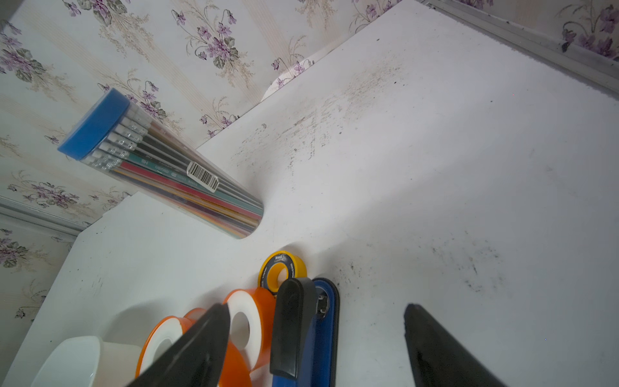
Query: What is the Euclidean distance from the gripper fingertips to the blue cap at pixel (93, 128)?
Result: That's about 0.218 m.
